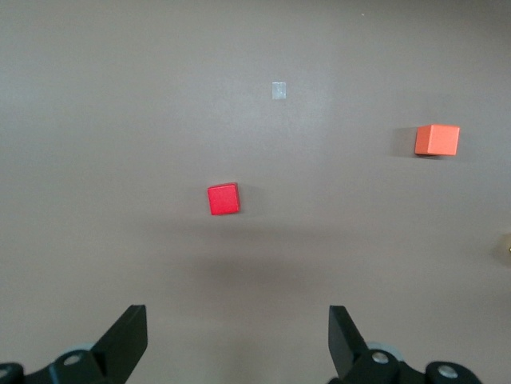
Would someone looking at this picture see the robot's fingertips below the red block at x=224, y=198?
yes
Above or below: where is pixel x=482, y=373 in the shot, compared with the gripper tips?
below
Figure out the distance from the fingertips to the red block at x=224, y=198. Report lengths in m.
0.382 m
